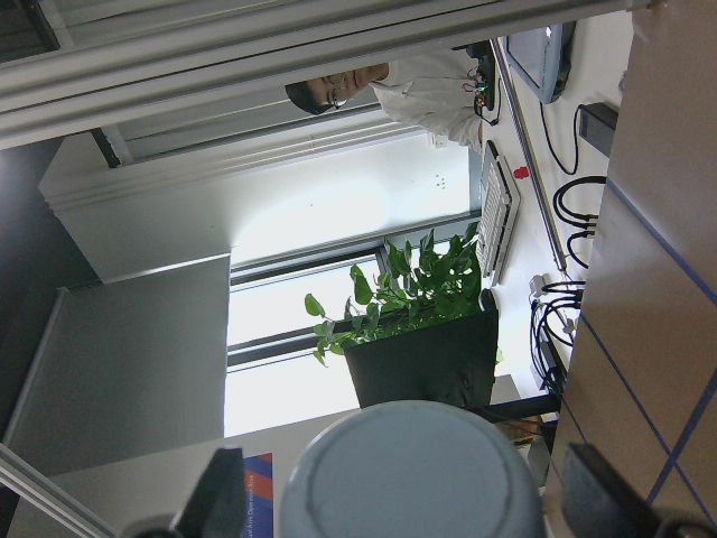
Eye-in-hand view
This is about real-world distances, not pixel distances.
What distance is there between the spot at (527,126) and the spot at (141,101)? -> roughly 78 cm
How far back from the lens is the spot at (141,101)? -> 45 cm from the camera.
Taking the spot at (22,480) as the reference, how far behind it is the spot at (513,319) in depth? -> The spot at (513,319) is 64 cm farther back.
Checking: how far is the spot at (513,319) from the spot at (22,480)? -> Approximately 115 cm.
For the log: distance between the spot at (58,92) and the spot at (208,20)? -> Roughly 14 cm in a straight line.
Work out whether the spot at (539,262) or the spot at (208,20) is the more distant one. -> The spot at (539,262) is farther.
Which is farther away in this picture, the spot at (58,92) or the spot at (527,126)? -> The spot at (527,126).
